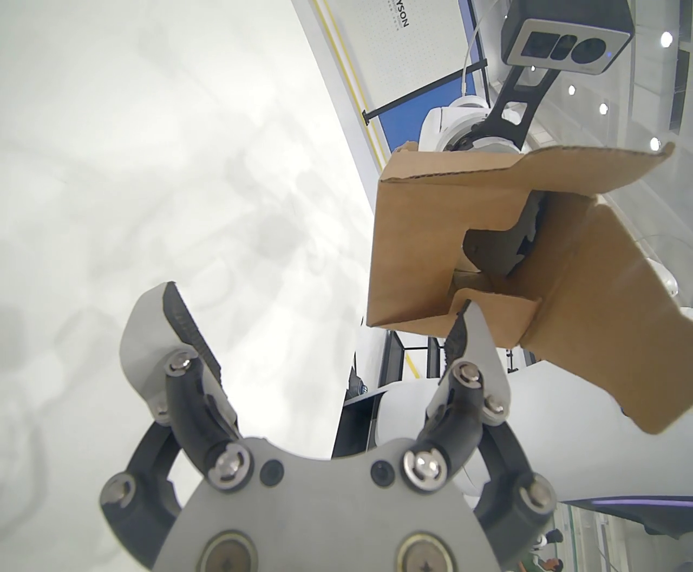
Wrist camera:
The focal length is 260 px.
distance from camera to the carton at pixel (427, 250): 115 millimeters
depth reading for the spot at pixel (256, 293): 309 millimeters
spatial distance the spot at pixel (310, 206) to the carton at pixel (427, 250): 364 millimeters
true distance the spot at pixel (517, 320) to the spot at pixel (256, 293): 260 millimeters
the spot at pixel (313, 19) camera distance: 2070 millimeters
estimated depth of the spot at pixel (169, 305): 92 millimeters
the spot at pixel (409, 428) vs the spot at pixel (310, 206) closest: the spot at pixel (310, 206)
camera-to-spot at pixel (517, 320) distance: 121 millimeters
